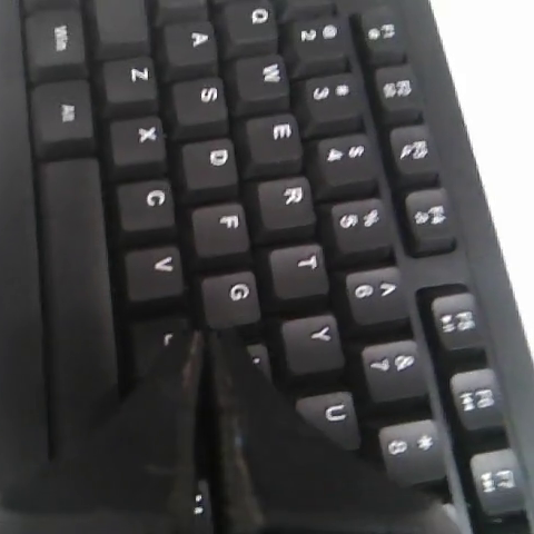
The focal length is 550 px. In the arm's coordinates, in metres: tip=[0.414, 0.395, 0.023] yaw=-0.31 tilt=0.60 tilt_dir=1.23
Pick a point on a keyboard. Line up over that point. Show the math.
Keyboard: pixel (249, 166)
Going straight down, the gripper lands at: (201, 396)
Error right in the picture ≈ 0.014 m
Error up in the picture ≈ 0.062 m
Picture right, in the arm's axes = (cos(yaw), sin(yaw)) = (cos(-0.31), sin(-0.31)) = (0.952, -0.305)
Picture up, in the arm's axes = (-sin(yaw), cos(yaw)) = (0.305, 0.952)
Move = error right · picture right + error up · picture up = 0.014 · (0.952, -0.305) + 0.062 · (0.305, 0.952) = (0.032, 0.055) m
Target = tip + move = (0.414, 0.395) + (0.032, 0.055) = (0.446, 0.450) m
Distance to move = √(0.032² + 0.055²) = 0.064 m
Lined up before the move (within 0.02 m)? 0.064 ≥ 0.02, so no
